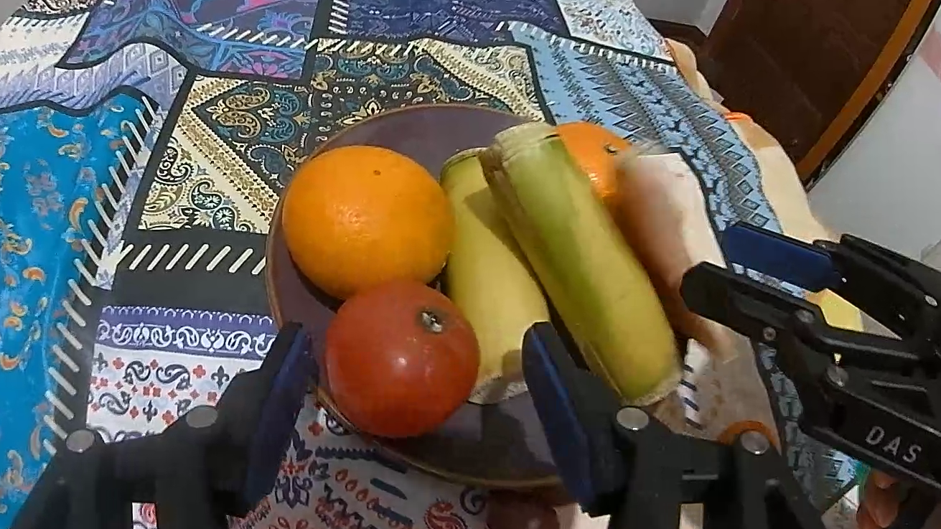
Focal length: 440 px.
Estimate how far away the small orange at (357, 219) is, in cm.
16.1
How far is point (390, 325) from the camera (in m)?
0.119
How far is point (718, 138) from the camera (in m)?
0.288
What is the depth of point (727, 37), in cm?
157.6
